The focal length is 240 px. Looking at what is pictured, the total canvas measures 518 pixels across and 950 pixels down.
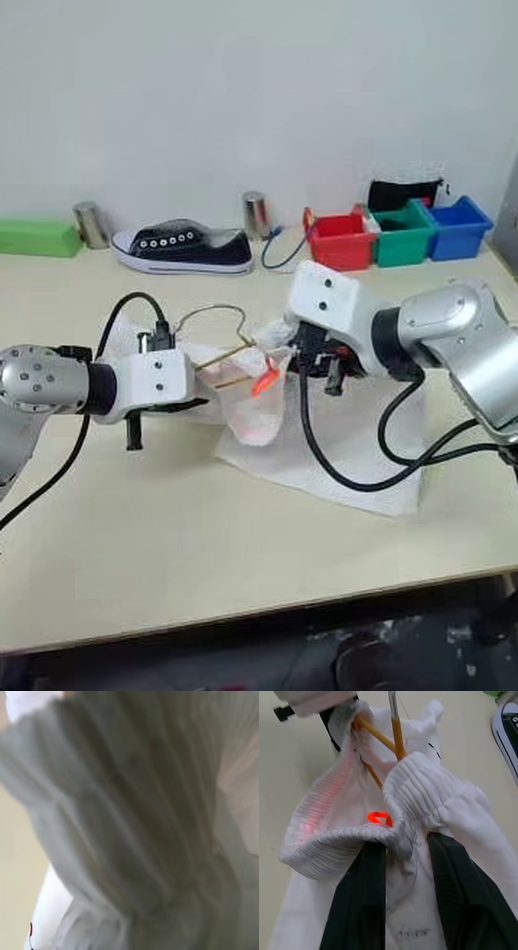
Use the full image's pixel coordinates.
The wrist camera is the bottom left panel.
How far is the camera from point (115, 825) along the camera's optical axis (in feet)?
0.289

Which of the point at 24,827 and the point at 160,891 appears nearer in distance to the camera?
the point at 160,891

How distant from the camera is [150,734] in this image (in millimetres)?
99

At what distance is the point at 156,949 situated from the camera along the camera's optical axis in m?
0.074

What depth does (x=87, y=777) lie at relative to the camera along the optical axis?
0.087m

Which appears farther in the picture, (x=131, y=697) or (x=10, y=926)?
(x=10, y=926)

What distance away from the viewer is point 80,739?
0.086 metres

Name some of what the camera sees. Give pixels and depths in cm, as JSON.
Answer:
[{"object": "ribbed waistband", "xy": [147, 830], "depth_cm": 9.0}]

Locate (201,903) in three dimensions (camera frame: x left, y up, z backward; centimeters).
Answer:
(-2.7, -3.1, -8.9)

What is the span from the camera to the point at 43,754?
0.088 metres

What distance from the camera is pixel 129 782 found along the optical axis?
0.092 m

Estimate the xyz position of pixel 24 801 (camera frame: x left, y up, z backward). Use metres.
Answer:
(0.040, 0.007, -0.094)

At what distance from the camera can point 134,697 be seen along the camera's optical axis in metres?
0.095

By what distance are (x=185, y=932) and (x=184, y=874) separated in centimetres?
2.2

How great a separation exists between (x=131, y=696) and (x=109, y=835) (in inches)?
2.15

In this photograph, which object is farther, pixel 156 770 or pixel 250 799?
pixel 250 799

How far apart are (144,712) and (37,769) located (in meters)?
0.048
